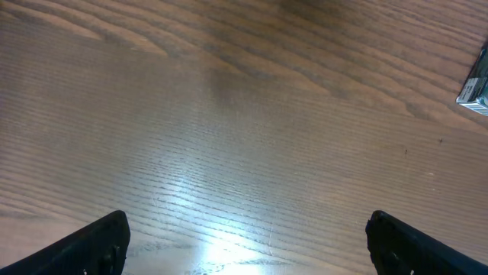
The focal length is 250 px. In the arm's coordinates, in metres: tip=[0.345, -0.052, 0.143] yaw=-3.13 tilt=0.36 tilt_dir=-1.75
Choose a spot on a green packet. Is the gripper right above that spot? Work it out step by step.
Green packet: at (473, 95)
Going straight down, the gripper lands at: (234, 155)
Gap right in the picture ≈ 0.233 m
Gap up in the picture ≈ 0.061 m
Picture right, in the arm's axes = (cos(yaw), sin(yaw)) = (cos(-3.13), sin(-3.13)) = (-1.000, -0.012)
Picture up, in the arm's axes = (-sin(yaw), cos(yaw)) = (0.012, -1.000)
Move = gap right × picture right + gap up × picture up = 0.233 × (-1.000, -0.012) + 0.061 × (0.012, -1.000) = (-0.232, -0.064) m
New position = tip + move = (0.345, -0.052) + (-0.232, -0.064) = (0.113, -0.116) m
Length of the move = √((-0.232)² + (-0.064)²) = 0.241 m
Lined up (within 0.02 m)? 0.241 ≥ 0.02, so no
